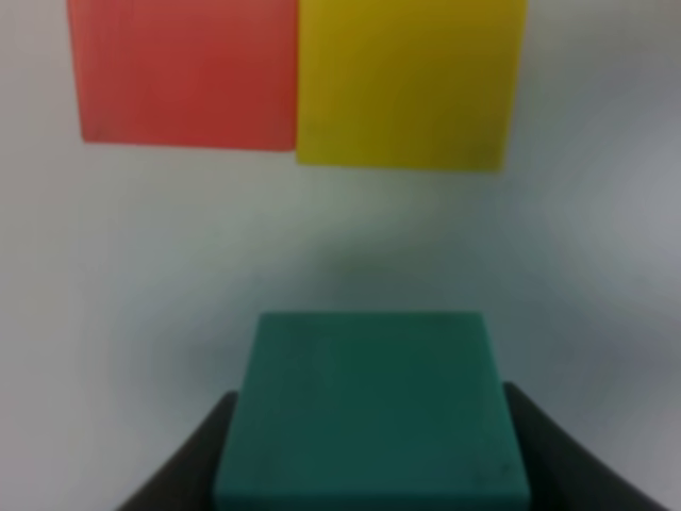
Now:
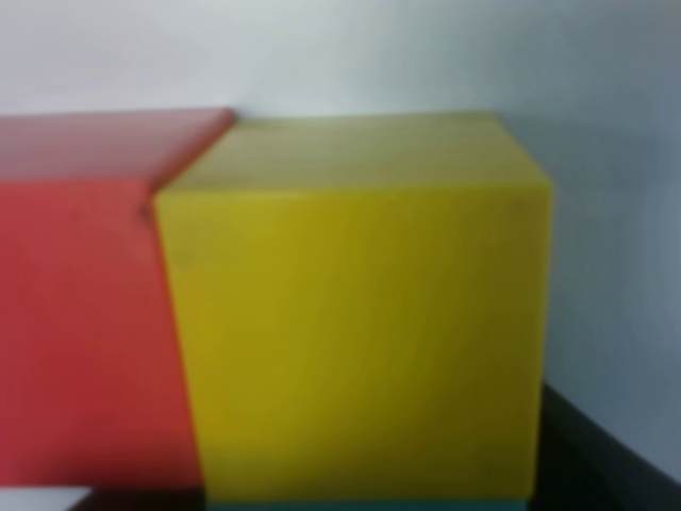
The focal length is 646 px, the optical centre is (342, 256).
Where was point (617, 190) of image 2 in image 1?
[585, 44]
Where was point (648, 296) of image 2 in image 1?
[584, 128]
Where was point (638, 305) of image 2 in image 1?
[576, 133]
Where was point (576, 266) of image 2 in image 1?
[545, 94]
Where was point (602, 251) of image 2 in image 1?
[564, 88]
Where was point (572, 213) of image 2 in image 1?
[554, 54]
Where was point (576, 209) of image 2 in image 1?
[557, 51]
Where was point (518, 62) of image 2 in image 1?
out of view
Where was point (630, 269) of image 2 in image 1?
[578, 105]
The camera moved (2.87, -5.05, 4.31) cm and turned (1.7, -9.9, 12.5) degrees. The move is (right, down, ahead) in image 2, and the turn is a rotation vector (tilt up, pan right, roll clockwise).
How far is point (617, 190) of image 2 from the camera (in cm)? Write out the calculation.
Same point in image 1: (585, 44)
Lens distortion: small
With the camera's turn undone = (585, 44) rotated by (-1.7, 9.9, -12.5) degrees = (663, -14)
Parallax in y = -14 - 190 = -204 px
Pixels from centre = -14 - 256 = -270 px
Depth = (focal length · move down - pixels from centre · move ahead) / parallax = (646 · (-5.05) - (-270) · 4.31) / (-204) = (-3262.3 - (-1163.7)) / (-204) = -2098.6 / (-204) = 10.3 cm
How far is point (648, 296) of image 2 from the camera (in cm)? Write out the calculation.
Same point in image 1: (584, 128)
Lens distortion: small
With the camera's turn undone = (584, 128) rotated by (-1.7, 9.9, -12.5) degrees = (683, 73)
Parallax in y = 73 - 296 = -223 px
Pixels from centre = 73 - 256 = -183 px
Depth = (focal length · move down - pixels from centre · move ahead) / parallax = (646 · (-5.05) - (-183) · 4.31) / (-223) = (-3262.3 - (-788.73)) / (-223) = -2473.57 / (-223) = 11.1 cm
